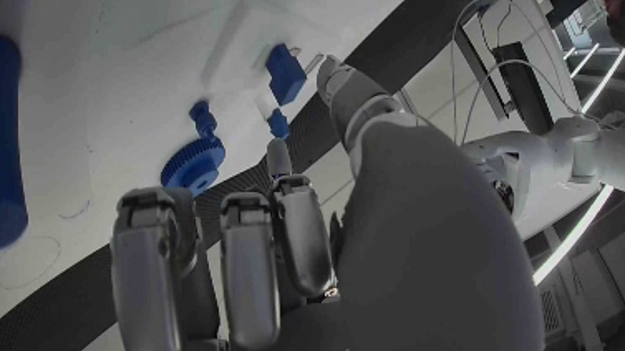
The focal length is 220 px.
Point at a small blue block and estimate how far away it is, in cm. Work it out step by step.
Pixel: (287, 75)
Opposite edges: (270, 80), (299, 66)
Span in the image = sqrt((299 - 270)**2 + (80 - 66)**2) = 32 px
True span ~ 2.0 cm
Distance from the camera = focal length * true span / span in the image = 220 * 2.0 / 32 = 13.8 cm
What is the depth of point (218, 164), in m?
0.192
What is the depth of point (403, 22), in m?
0.293
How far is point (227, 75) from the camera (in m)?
0.124
